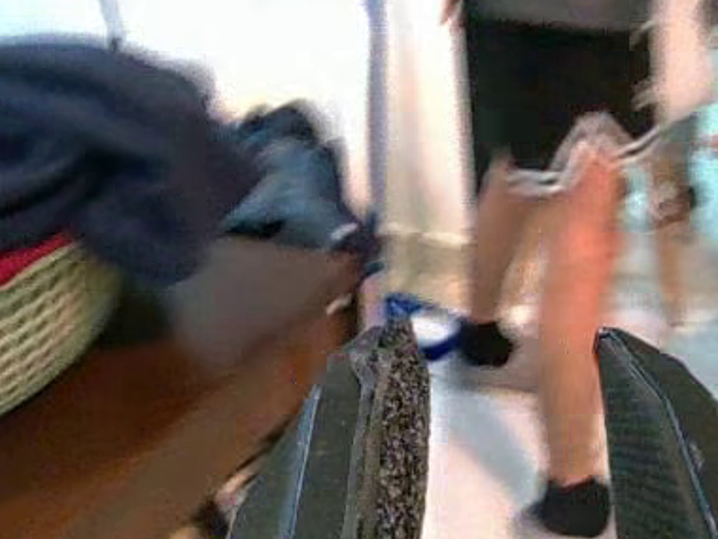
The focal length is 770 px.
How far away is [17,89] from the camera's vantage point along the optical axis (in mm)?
335

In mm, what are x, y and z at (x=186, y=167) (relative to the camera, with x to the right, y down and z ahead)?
(-77, -46, 352)

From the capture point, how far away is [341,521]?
2.85 inches

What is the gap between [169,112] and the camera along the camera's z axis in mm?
346

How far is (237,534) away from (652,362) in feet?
0.188

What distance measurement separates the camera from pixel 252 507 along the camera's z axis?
0.075 meters

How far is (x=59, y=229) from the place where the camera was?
0.338 m

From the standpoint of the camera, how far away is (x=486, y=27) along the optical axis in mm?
926

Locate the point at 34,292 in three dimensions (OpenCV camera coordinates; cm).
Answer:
(-15.3, 1.1, 37.7)

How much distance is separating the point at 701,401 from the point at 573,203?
2.884 ft

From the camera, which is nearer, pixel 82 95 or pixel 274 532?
pixel 274 532

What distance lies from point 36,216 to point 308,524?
28.8cm

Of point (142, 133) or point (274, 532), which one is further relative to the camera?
point (142, 133)

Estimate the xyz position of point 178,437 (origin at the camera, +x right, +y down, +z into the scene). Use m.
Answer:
(-0.090, 0.084, 0.394)

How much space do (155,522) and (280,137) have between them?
0.543m

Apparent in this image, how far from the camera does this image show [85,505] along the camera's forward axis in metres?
0.356

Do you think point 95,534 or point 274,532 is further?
point 95,534

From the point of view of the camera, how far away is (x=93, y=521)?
0.358 metres

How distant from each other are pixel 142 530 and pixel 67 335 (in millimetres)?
109

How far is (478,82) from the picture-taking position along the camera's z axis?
1003 mm

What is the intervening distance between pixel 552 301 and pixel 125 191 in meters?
0.717
